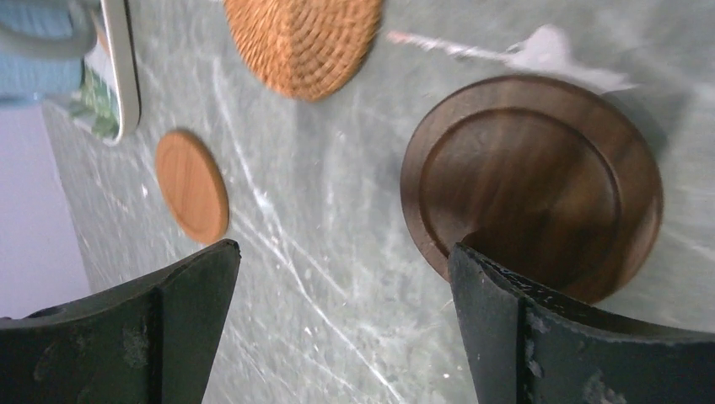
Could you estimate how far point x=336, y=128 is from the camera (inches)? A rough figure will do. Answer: 7 in
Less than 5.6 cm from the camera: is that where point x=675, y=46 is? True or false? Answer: false
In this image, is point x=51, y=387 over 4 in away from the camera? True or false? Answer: false
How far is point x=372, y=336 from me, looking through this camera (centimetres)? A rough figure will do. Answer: 21 cm
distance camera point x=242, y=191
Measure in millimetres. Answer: 247 mm
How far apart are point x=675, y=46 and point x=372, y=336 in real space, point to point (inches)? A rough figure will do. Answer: 7 in
